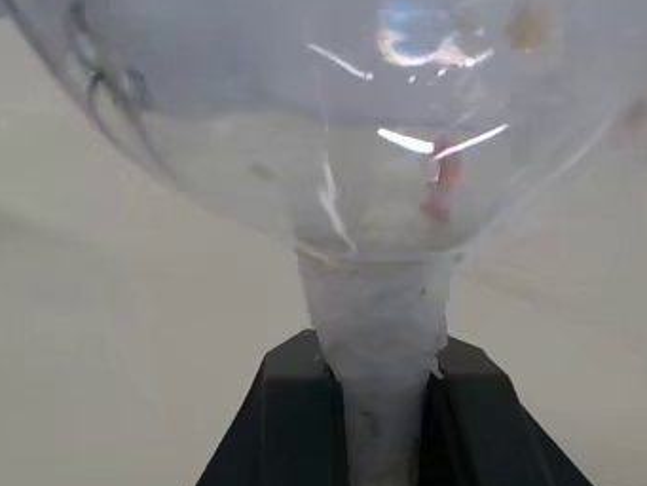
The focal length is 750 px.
1. Work out how far the surface at (359, 469) is from the camera's viewpoint.
The estimated depth of the surface at (359, 469) from the camera is 79 millimetres.
2. What depth does the camera see the surface at (393, 272) at?
In this image, the depth of the surface at (393, 272) is roughly 72 millimetres.
3. Please tell me the depth of the surface at (414, 393) as seen from the camera.
The estimated depth of the surface at (414, 393) from the camera is 78 millimetres.
4. Find out if the surface at (389, 376) is farther than 40 millimetres from the camera
(Y/N)
Y
5. Q: distance between the surface at (361, 253) and the surface at (359, 469)?
The segment joining the surface at (361, 253) and the surface at (359, 469) has a length of 25 millimetres.
6. So how far away from us is the surface at (361, 253) in this picture?
The z-distance from the camera to the surface at (361, 253) is 71 millimetres.
